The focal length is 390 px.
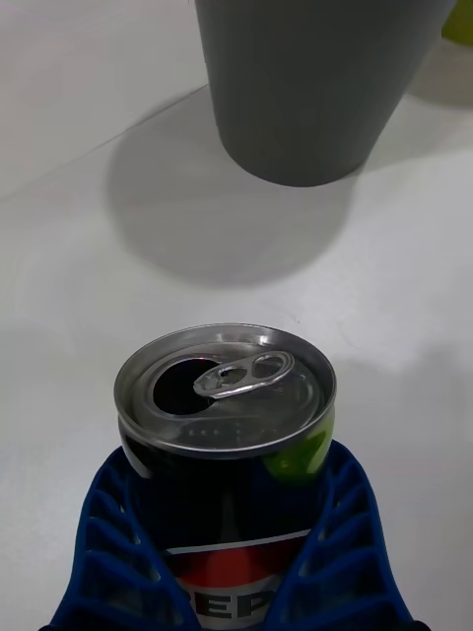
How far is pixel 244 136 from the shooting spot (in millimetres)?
316

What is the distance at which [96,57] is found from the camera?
40.7 centimetres

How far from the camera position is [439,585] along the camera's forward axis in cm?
25.2

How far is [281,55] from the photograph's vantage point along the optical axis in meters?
0.229

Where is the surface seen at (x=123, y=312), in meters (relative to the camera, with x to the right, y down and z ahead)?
(-0.091, -0.005, 0.315)

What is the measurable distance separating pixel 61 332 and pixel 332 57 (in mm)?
270

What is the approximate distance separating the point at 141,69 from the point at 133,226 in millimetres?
189

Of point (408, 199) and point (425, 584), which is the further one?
point (408, 199)

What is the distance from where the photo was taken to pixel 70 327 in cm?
31.1

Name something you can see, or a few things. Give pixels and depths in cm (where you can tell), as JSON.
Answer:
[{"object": "gray bin", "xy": [316, 88], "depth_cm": 24.6}, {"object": "can", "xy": [224, 395]}]

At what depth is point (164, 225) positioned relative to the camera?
34.0 cm

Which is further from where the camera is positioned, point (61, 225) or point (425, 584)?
point (61, 225)

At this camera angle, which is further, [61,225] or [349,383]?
[61,225]

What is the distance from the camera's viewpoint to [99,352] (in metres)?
0.304

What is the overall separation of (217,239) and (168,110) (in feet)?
0.503

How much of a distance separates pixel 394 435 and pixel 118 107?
39.0 cm

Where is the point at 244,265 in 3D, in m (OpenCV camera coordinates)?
(0.008, -0.044, 0.328)

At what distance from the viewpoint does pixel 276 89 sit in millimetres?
253
